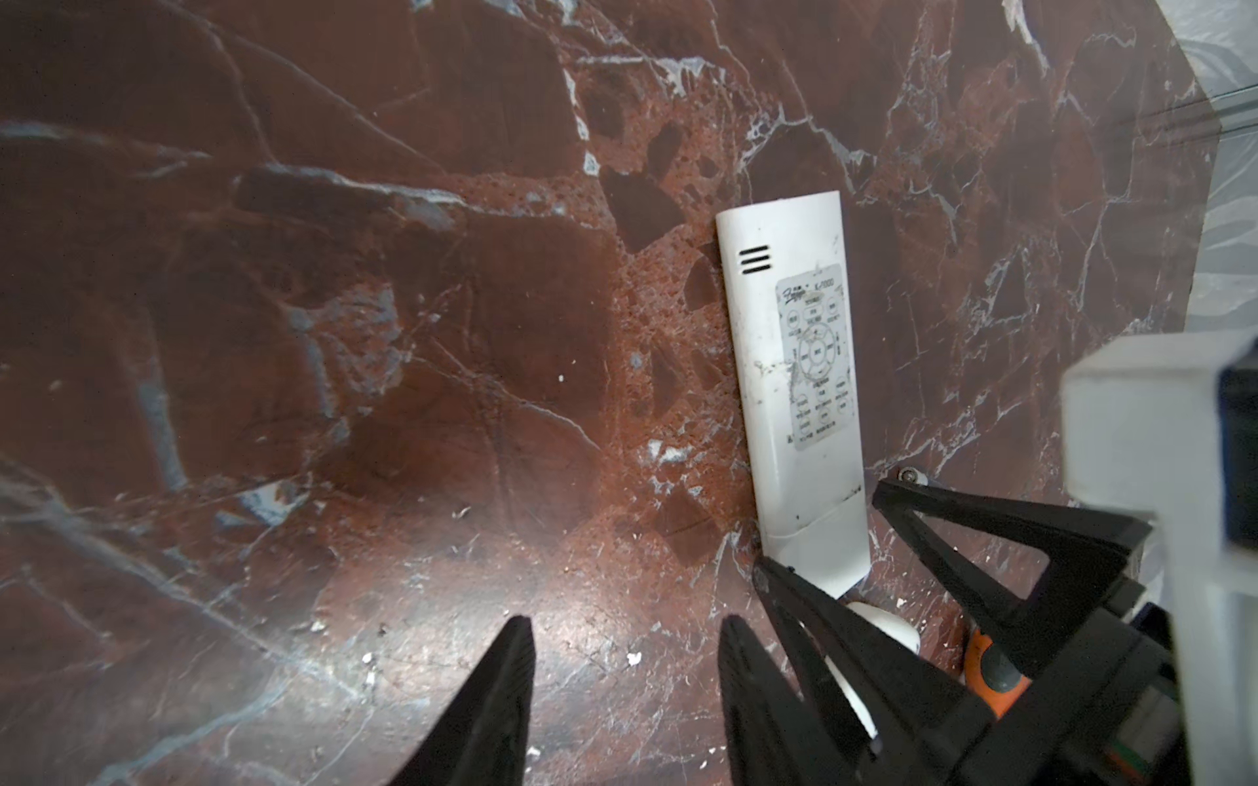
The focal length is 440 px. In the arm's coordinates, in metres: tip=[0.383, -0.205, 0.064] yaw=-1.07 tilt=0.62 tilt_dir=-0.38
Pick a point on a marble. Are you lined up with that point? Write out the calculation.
Marble: at (369, 386)
Spot straight below the gripper: (540, 549)
Offset right in the image ≈ -0.044 m
Offset up in the image ≈ 0.050 m
Image right, in the arm's axes = (cos(yaw), sin(yaw)) = (cos(-1.07), sin(-1.07)) = (0.480, -0.877)
Image up, in the arm's axes = (-sin(yaw), cos(yaw)) = (0.877, 0.480)
Move = offset right × image right + offset up × image up = -0.044 × (0.480, -0.877) + 0.050 × (0.877, 0.480) = (0.023, 0.063) m
New position = tip + move = (0.383, -0.205) + (0.023, 0.063) = (0.406, -0.142) m
Length of the move = √(0.023² + 0.063²) = 0.067 m
Lined up (within 0.02 m)? 0.067 ≥ 0.02, so no
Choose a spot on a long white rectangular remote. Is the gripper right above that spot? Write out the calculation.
Long white rectangular remote: at (783, 257)
Spot straight below the gripper: (540, 549)
Offset right in the image ≈ 0.084 m
Offset up in the image ≈ 0.090 m
Image right, in the arm's axes = (cos(yaw), sin(yaw)) = (cos(-1.07), sin(-1.07)) = (0.480, -0.877)
Image up, in the arm's axes = (-sin(yaw), cos(yaw)) = (0.877, 0.480)
Move = offset right × image right + offset up × image up = 0.084 × (0.480, -0.877) + 0.090 × (0.877, 0.480) = (0.119, -0.030) m
New position = tip + move = (0.383, -0.205) + (0.119, -0.030) = (0.502, -0.235) m
Length of the move = √(0.119² + (-0.030)²) = 0.123 m
Lined up (within 0.02 m)? 0.123 ≥ 0.02, so no
